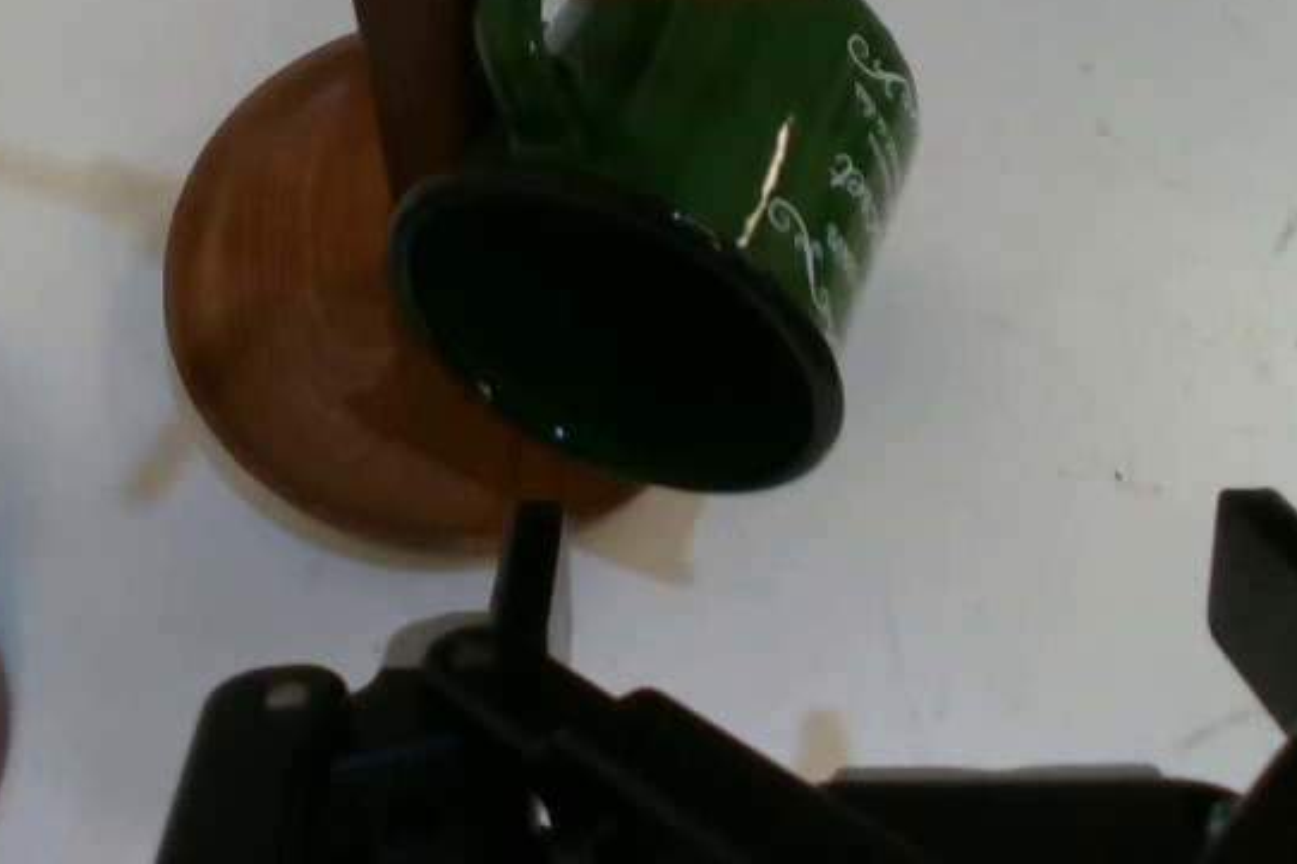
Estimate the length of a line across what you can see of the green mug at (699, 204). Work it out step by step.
Physical span ≈ 7.4 cm
Edges: (492, 130), (870, 265)
Span in the image = √((870 − 492)² + (265 − 130)²) = 401 px
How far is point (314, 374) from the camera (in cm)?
35.7
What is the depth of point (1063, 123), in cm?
40.9
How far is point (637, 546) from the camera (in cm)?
35.0
